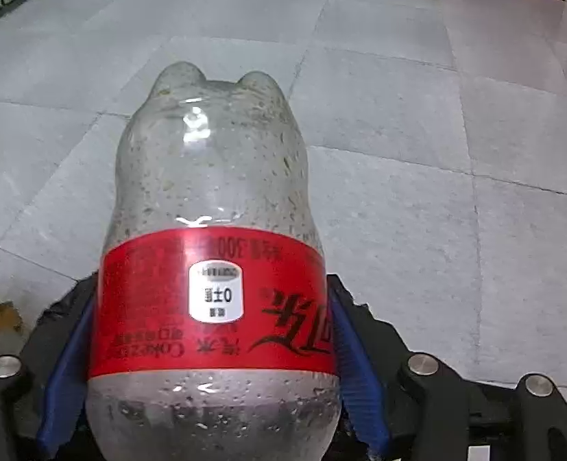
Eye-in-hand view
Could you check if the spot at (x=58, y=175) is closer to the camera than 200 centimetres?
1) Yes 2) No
1
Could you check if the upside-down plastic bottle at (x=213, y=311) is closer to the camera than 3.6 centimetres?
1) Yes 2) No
2
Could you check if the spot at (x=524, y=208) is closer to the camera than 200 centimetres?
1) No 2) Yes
2
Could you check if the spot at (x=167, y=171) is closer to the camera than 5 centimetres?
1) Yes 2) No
2
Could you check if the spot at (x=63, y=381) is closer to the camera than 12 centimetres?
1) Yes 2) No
1
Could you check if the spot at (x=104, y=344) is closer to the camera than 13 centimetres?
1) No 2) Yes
2
